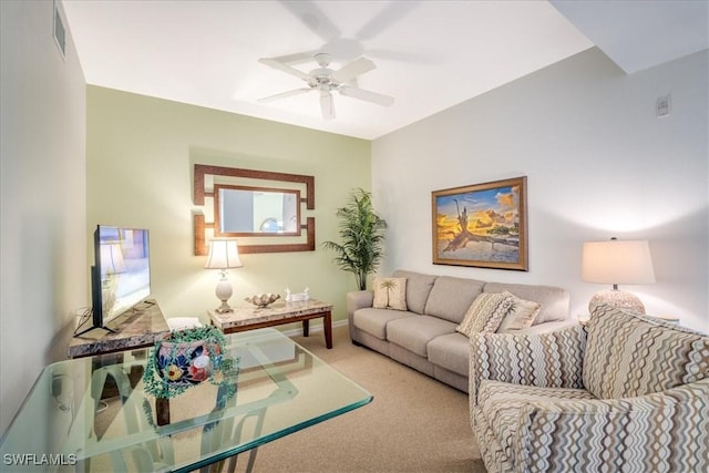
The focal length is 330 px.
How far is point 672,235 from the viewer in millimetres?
2270

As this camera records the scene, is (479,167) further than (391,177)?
No

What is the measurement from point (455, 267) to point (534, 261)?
0.89 meters

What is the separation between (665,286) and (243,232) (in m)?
3.92

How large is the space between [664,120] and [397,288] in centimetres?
271

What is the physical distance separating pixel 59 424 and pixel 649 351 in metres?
2.34

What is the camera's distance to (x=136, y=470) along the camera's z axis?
973 mm

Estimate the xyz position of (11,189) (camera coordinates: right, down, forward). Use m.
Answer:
(-1.40, -0.19, 1.34)

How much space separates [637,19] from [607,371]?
6.31ft

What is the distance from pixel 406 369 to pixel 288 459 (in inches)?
60.6

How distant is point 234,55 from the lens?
2686 mm

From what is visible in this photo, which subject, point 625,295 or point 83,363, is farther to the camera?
point 625,295

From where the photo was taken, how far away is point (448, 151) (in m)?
3.88

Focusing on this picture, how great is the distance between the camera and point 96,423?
1.21 metres

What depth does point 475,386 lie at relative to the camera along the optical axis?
72.3 inches

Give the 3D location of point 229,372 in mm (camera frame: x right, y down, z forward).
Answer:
(-629, 687, 1654)

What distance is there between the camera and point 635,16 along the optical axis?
1.82 meters

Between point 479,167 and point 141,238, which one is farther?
point 479,167

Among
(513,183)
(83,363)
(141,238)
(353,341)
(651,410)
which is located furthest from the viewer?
(353,341)

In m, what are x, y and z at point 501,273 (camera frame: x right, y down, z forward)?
(1.49, 0.37, 3.34)

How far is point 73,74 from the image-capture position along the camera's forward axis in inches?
99.6

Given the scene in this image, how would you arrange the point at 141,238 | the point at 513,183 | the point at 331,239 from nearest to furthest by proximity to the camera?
the point at 141,238 → the point at 513,183 → the point at 331,239

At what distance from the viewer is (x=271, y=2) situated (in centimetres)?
209
